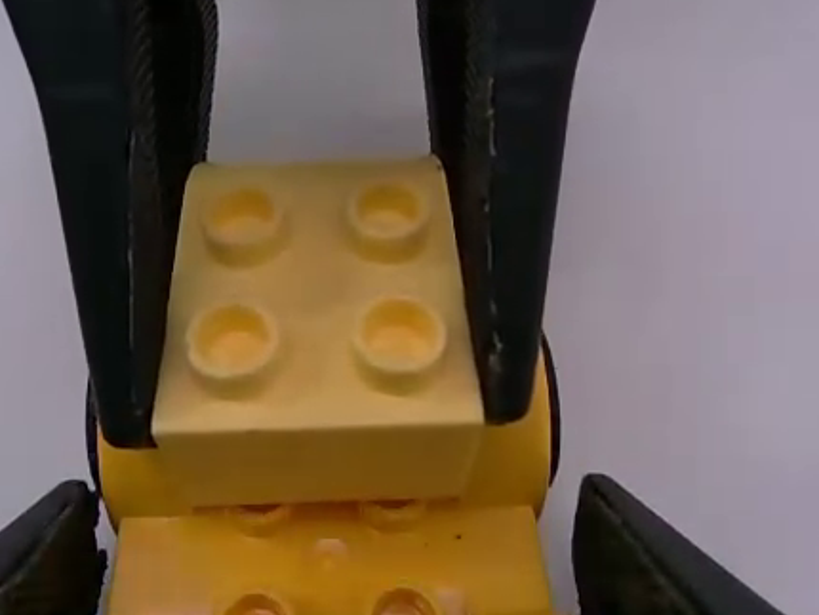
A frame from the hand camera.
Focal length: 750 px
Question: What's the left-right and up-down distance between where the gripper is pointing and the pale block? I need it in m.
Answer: 0.003 m to the left and 0.032 m up

